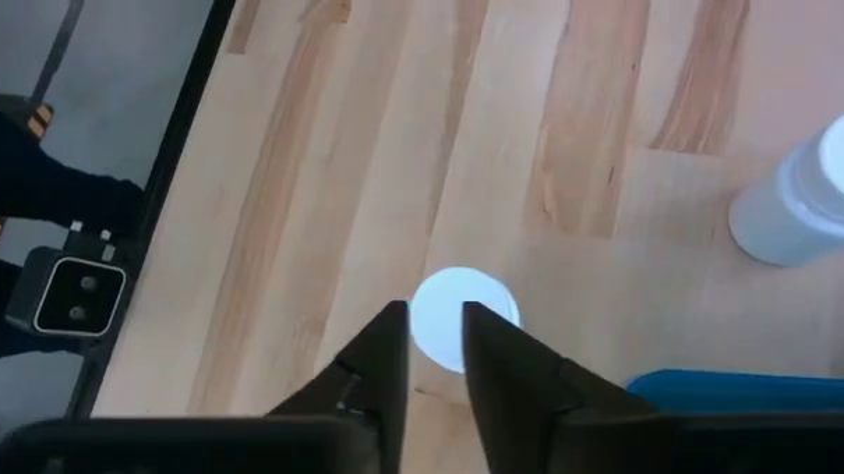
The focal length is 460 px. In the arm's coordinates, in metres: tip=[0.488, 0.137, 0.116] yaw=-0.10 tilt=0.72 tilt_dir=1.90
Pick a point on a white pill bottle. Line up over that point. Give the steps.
White pill bottle: pixel (788, 211)
Where the gripper would land: (508, 354)
Gap right in the image ≈ 0.105 m
Gap up in the image ≈ 0.045 m
Image right, in the arm's axes = (cos(yaw), sin(yaw)) = (cos(-0.10), sin(-0.10)) = (0.995, -0.100)
Image up, in the arm's axes = (-sin(yaw), cos(yaw)) = (0.100, 0.995)
Move = gap right · image right + gap up · image up = 0.105 · (0.995, -0.100) + 0.045 · (0.100, 0.995) = (0.109, 0.034) m
New position = tip + move = (0.488, 0.137) + (0.109, 0.034) = (0.597, 0.171) m
Distance to move = √(0.109² + 0.034²) = 0.114 m
Lined up already (within 0.02 m)? 0.114 ≥ 0.02, so no
